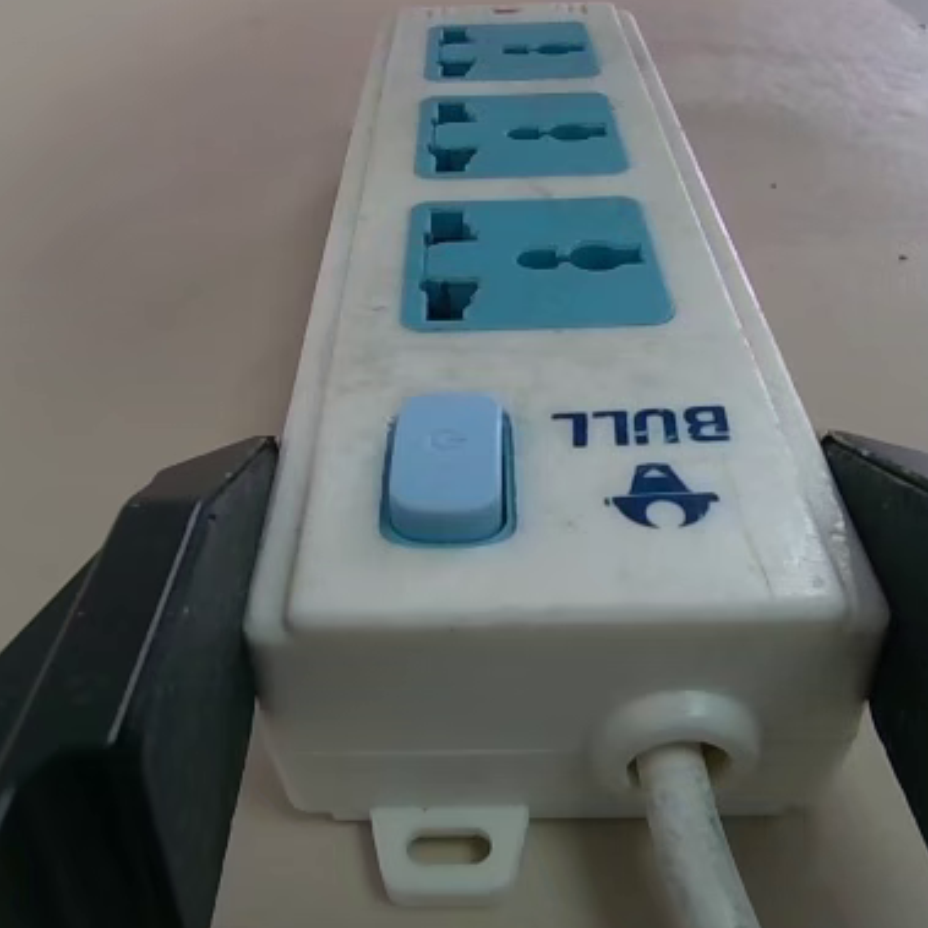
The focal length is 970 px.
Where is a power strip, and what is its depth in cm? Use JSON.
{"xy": [561, 554], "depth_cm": 8.7}
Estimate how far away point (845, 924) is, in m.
0.091
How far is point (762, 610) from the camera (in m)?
0.081
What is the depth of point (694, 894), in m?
0.080
